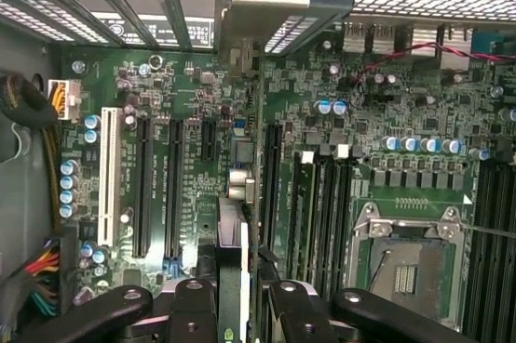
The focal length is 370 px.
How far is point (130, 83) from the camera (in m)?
0.233
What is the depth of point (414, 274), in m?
0.244
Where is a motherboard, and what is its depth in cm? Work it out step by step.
Pixel: (363, 179)
Opposite edges: (62, 166), (477, 194)
Span in pixels = sqrt((477 - 62)^2 + (194 - 166)^2) = 416 px
Physical span: about 27.1 cm
Depth = focal length * physical span / span in pixels = 370 * 27.1 / 416 = 24.1 cm
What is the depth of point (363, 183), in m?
0.239
